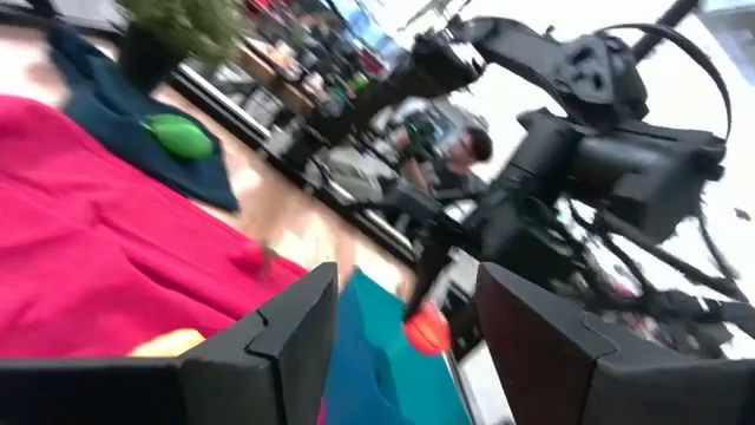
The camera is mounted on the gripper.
Q: With the wrist camera held in place, toward which side should the red cloth at x=126, y=269 be moved to centre it horizontally in the image?
A: Right.
Q: is the orange toy fruit at x=426, y=328 within 300 mm of the gripper fingertips, measured straight-line? (yes/no)
A: Yes.
